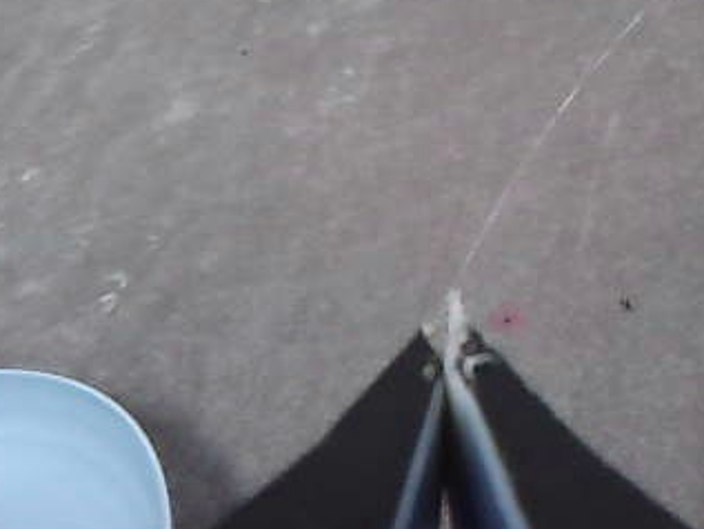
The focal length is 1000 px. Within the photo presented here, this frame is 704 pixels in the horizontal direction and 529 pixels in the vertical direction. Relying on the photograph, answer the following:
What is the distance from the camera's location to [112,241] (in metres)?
0.42

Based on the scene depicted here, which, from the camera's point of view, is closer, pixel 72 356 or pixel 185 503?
pixel 185 503

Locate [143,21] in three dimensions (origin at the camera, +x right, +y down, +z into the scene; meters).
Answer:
(-0.125, -0.146, 0.603)

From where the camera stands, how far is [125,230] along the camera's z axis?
1.384 feet

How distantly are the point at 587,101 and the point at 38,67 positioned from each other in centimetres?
34.1

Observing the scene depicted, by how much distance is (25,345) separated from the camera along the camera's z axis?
38.2 cm

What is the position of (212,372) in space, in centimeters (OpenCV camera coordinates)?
(-4.5, 3.5, 33.9)

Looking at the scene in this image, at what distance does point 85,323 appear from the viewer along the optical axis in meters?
0.38

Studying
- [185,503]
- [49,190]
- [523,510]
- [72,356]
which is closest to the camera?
[523,510]

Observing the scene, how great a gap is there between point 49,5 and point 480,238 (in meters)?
0.44

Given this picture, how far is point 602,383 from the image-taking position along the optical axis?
283 mm

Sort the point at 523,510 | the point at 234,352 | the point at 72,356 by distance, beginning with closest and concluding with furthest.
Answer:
the point at 523,510, the point at 234,352, the point at 72,356

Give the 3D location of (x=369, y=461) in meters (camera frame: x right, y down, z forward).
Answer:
(0.002, 0.018, 0.094)

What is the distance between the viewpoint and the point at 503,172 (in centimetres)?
37.5

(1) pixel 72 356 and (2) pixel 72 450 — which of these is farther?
(1) pixel 72 356

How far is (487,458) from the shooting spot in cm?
9.5

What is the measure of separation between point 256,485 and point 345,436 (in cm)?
20.5

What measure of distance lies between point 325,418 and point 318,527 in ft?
0.74

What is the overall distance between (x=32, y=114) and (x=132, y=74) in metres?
0.06

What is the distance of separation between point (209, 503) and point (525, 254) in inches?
4.95

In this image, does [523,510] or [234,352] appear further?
[234,352]

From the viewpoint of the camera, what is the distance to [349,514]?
0.09 metres

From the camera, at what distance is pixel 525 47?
44.2 centimetres
